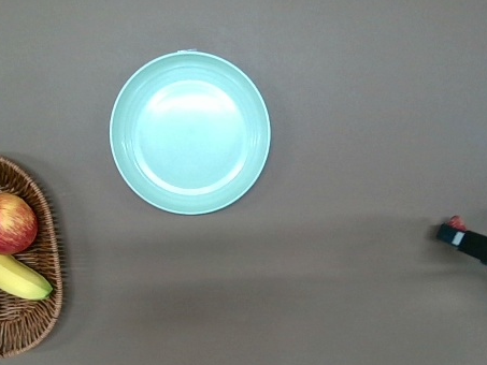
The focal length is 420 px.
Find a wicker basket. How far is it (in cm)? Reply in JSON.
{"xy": [20, 323], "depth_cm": 57.2}
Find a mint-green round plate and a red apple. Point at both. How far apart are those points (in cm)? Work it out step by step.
Mint-green round plate: pixel (190, 127), depth ≈ 52.8 cm
Red apple: pixel (1, 221), depth ≈ 48.2 cm
Offset across the image ≈ 24.9 cm
Depth offset = 52.8 − 48.2 = 4.6 cm
Total distance = √(offset across the image² + depth offset²) = √(24.9² + 4.6²) = 25.3 cm
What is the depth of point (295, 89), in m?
0.525
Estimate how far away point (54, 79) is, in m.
0.521
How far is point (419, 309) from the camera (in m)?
0.579
